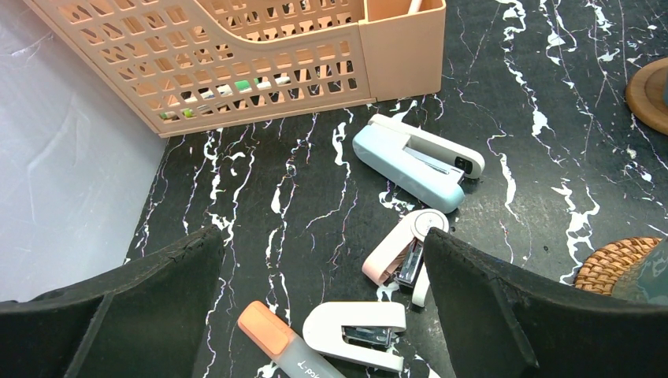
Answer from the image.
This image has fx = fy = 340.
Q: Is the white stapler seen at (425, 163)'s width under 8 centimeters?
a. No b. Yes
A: b. Yes
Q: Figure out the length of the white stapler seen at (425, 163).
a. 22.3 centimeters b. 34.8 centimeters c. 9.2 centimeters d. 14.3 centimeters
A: c. 9.2 centimeters
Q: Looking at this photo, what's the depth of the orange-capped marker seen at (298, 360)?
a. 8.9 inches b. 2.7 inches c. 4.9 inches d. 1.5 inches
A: a. 8.9 inches
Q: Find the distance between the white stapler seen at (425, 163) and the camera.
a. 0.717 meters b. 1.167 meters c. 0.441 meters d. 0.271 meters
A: d. 0.271 meters
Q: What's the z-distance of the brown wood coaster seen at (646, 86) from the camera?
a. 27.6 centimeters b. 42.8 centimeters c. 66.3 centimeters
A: a. 27.6 centimeters
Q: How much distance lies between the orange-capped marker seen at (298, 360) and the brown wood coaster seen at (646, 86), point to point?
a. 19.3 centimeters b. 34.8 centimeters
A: b. 34.8 centimeters
